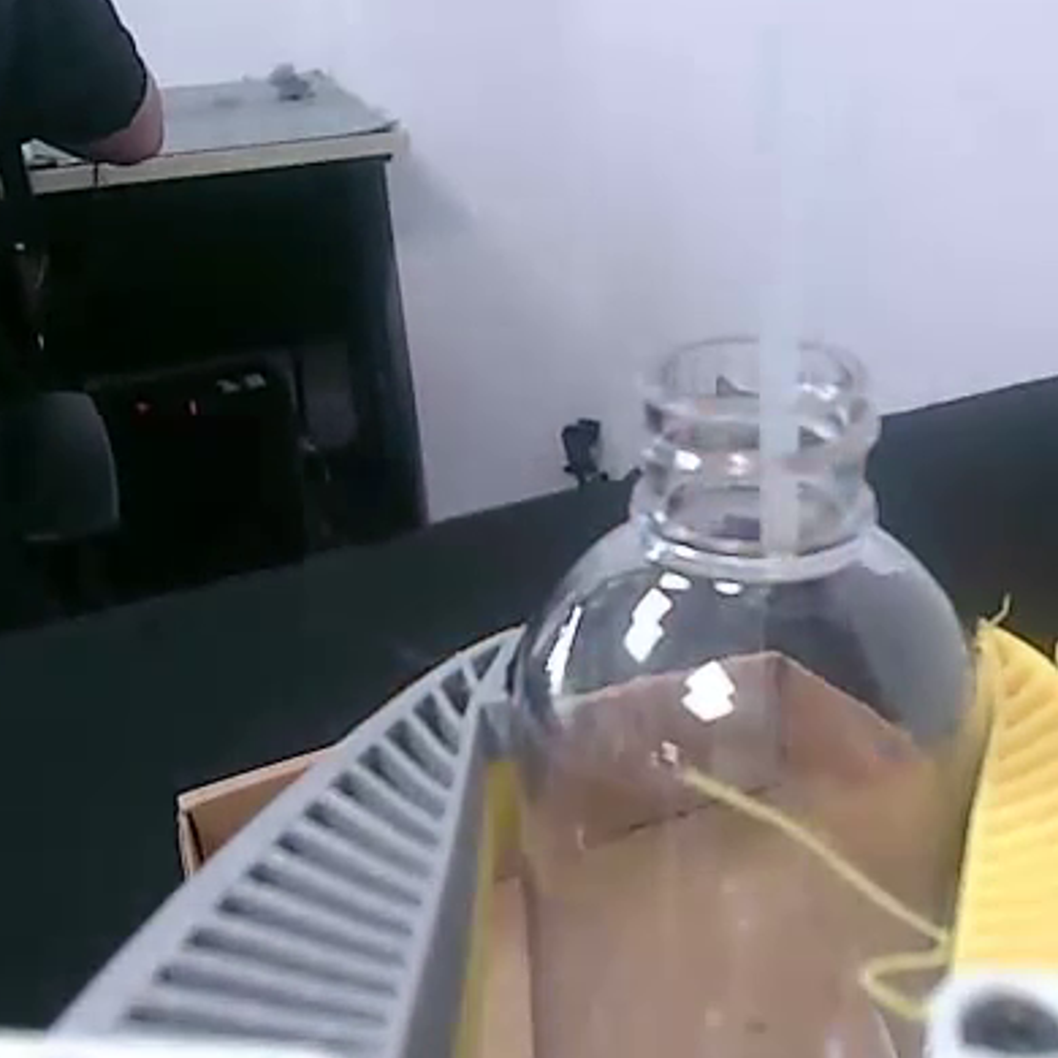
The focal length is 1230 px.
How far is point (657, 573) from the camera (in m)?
0.10
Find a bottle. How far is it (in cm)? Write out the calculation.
Position in the image: (703, 668)
Edge pixels: (516, 724), (980, 724)
Size in the image = 980 − 516 = 464 px
Physical size ≈ 4.0 cm
Depth = focal length × physical size ÷ size in the image = 1230 × 4.0 ÷ 464 = 10.6 cm
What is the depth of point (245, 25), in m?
1.78
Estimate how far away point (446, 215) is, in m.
1.80
